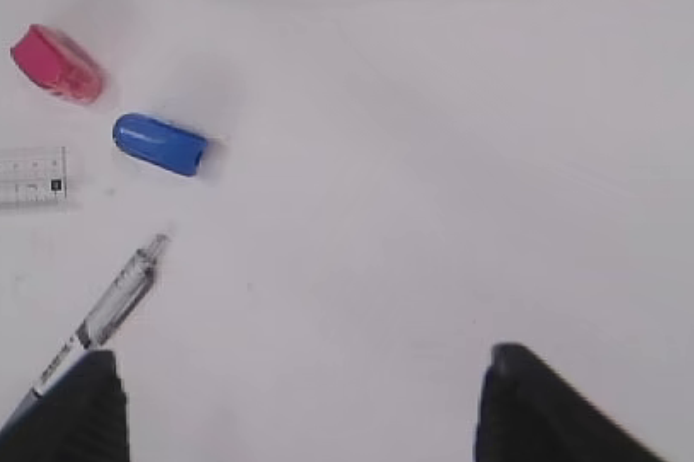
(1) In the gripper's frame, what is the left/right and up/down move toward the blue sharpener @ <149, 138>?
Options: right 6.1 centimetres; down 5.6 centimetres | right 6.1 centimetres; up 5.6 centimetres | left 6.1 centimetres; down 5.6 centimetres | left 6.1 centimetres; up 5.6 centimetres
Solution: left 6.1 centimetres; down 5.6 centimetres
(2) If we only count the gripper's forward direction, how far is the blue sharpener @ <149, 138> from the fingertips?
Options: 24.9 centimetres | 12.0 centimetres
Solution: 24.9 centimetres
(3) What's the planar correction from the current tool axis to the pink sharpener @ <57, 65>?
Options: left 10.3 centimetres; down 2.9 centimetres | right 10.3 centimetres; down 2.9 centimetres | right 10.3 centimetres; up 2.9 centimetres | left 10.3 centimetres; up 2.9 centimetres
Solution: left 10.3 centimetres; down 2.9 centimetres
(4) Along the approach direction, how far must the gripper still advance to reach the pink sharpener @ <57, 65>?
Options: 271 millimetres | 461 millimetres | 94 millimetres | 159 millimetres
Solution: 271 millimetres
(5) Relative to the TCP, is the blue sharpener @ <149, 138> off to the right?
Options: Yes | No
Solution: No
